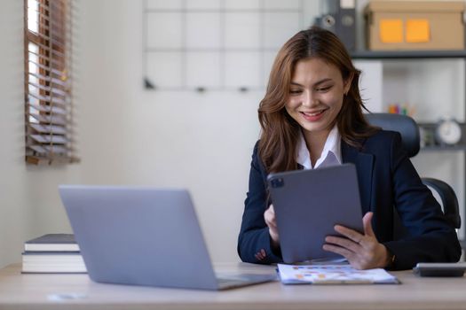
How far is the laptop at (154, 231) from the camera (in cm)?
217.9
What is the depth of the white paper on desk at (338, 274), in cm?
234.6
